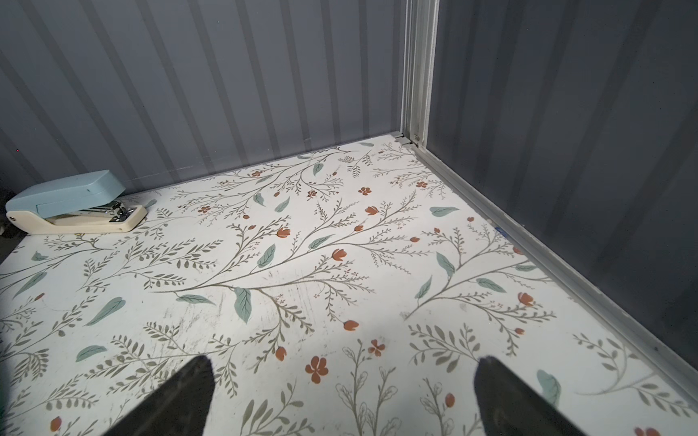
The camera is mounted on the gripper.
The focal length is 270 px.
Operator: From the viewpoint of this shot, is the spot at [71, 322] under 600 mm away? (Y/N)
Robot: Y
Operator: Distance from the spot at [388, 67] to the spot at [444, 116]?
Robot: The distance is about 122 mm.
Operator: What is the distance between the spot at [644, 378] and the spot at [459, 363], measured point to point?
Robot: Roughly 114 mm.
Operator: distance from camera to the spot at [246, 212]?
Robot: Roughly 346 mm from the viewpoint.
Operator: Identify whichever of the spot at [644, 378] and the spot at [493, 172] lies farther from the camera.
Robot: The farther one is the spot at [493, 172].
